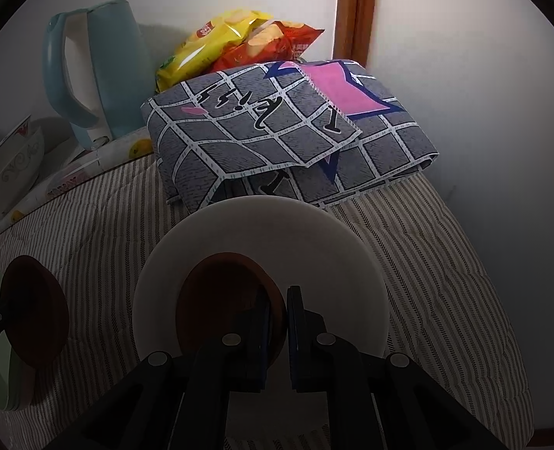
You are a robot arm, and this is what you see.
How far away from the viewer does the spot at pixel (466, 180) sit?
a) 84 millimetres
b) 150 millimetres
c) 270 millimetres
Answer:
c) 270 millimetres
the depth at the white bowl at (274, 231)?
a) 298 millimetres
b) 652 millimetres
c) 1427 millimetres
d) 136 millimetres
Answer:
d) 136 millimetres
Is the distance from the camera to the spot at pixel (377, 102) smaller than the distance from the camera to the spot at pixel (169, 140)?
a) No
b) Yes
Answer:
a) No
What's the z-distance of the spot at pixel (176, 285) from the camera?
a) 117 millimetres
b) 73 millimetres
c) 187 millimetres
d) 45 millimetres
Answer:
a) 117 millimetres
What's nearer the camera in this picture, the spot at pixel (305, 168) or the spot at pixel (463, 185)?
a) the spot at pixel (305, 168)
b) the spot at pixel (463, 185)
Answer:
a) the spot at pixel (305, 168)
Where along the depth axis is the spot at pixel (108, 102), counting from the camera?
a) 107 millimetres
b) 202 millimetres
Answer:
b) 202 millimetres
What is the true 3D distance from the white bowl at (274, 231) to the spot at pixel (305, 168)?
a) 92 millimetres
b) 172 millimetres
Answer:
a) 92 millimetres
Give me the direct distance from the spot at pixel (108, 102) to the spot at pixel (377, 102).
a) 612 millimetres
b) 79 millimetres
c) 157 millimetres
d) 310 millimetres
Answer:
d) 310 millimetres
